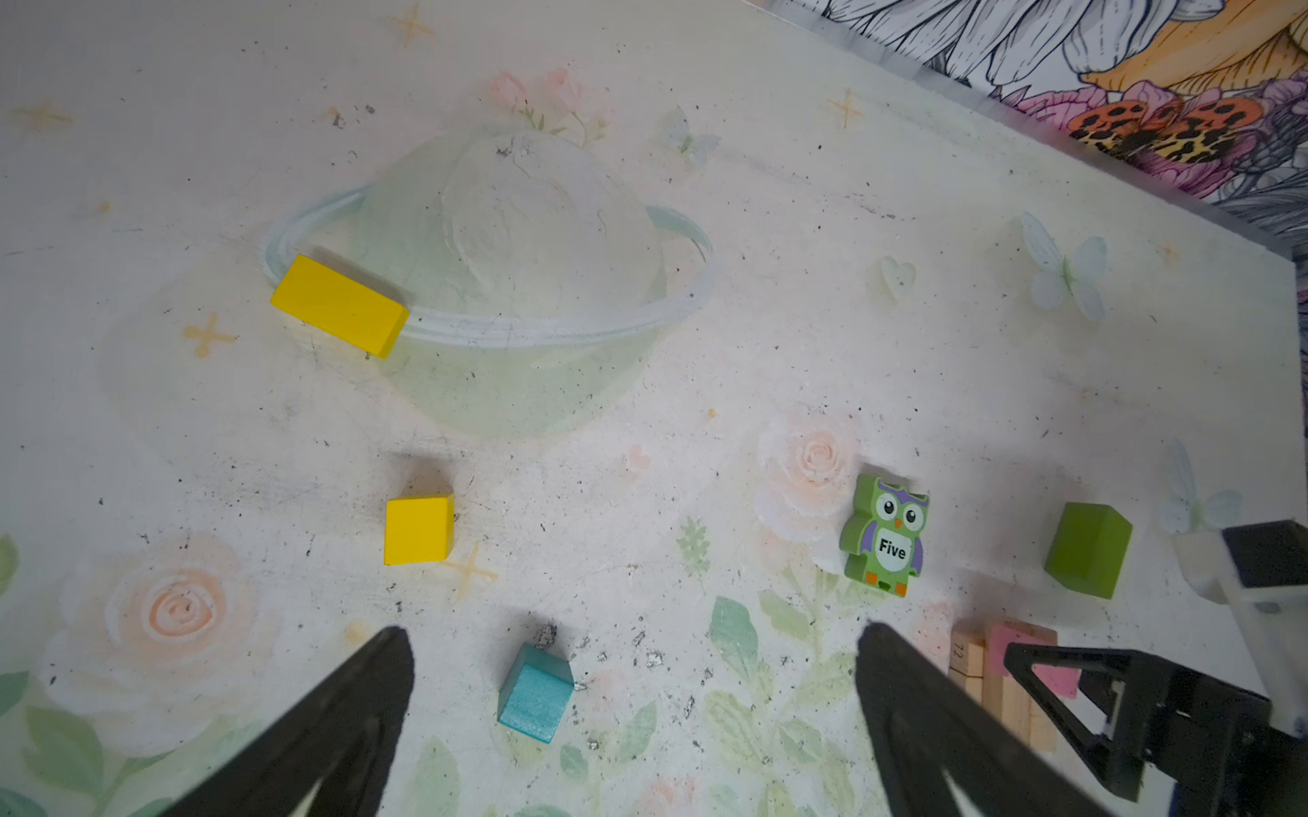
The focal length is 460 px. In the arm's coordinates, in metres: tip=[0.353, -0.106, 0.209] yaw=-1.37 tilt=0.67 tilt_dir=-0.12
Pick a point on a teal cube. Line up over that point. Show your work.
Teal cube: pixel (533, 693)
Going straight down, the gripper lands at: (556, 537)
Offset right in the picture ≈ -0.012 m
Offset up in the picture ≈ -0.070 m
Picture right, in the arm's axes = (cos(yaw), sin(yaw)) = (cos(-1.37), sin(-1.37)) = (0.199, -0.980)
Picture up, in the arm's axes = (-sin(yaw), cos(yaw)) = (0.980, 0.199)
Move = offset right × picture right + offset up × picture up = -0.012 × (0.199, -0.980) + (-0.070) × (0.980, 0.199) = (-0.071, -0.002) m
New position = tip + move = (0.353, -0.106) + (-0.071, -0.002) = (0.282, -0.108) m
Length of the move = √((-0.071)² + (-0.002)²) = 0.071 m
Already lined up (within 0.02 m)? 0.071 ≥ 0.02, so no
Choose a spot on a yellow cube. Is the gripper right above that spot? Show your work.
Yellow cube: pixel (419, 520)
Going straight down, the gripper lands at: (556, 537)
Offset right in the picture ≈ -0.073 m
Offset up in the picture ≈ 0.015 m
Picture right, in the arm's axes = (cos(yaw), sin(yaw)) = (cos(-1.37), sin(-1.37)) = (0.199, -0.980)
Picture up, in the arm's axes = (-sin(yaw), cos(yaw)) = (0.980, 0.199)
Move = offset right × picture right + offset up × picture up = -0.073 × (0.199, -0.980) + 0.015 × (0.980, 0.199) = (0.000, 0.075) m
New position = tip + move = (0.353, -0.106) + (0.000, 0.075) = (0.353, -0.031) m
Length of the move = √(0.000² + 0.075²) = 0.075 m
Lined up (within 0.02 m)? 0.075 ≥ 0.02, so no
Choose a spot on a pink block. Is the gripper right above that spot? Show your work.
Pink block: pixel (1001, 636)
Going straight down, the gripper lands at: (556, 537)
Offset right in the picture ≈ 0.307 m
Offset up in the picture ≈ -0.072 m
Picture right, in the arm's axes = (cos(yaw), sin(yaw)) = (cos(-1.37), sin(-1.37)) = (0.199, -0.980)
Picture up, in the arm's axes = (-sin(yaw), cos(yaw)) = (0.980, 0.199)
Move = offset right × picture right + offset up × picture up = 0.307 × (0.199, -0.980) + (-0.072) × (0.980, 0.199) = (-0.009, -0.315) m
New position = tip + move = (0.353, -0.106) + (-0.009, -0.315) = (0.344, -0.421) m
Length of the move = √((-0.009)² + (-0.315)²) = 0.315 m
Lined up (within 0.02 m)? 0.315 ≥ 0.02, so no
